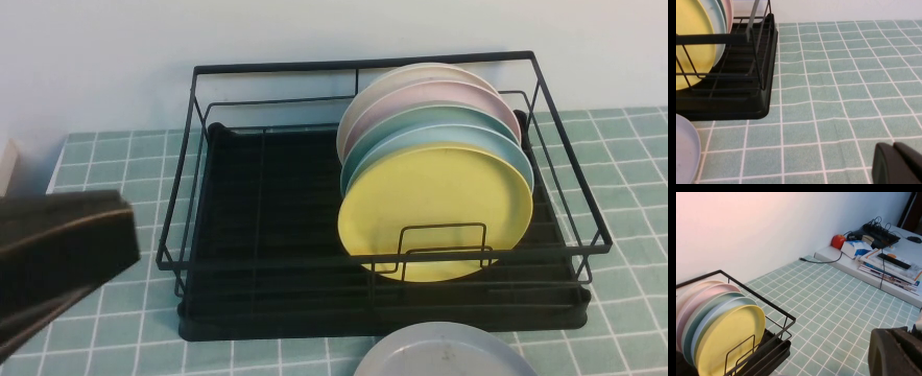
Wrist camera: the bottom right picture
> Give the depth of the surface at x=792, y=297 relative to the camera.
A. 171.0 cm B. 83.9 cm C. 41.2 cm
B
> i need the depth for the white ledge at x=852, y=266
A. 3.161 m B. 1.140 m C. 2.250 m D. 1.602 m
B
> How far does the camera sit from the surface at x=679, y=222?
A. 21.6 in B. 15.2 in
A
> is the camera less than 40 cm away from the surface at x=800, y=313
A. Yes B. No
B
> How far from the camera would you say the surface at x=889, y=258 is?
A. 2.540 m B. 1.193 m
B
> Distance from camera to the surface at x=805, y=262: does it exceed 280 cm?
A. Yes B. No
B
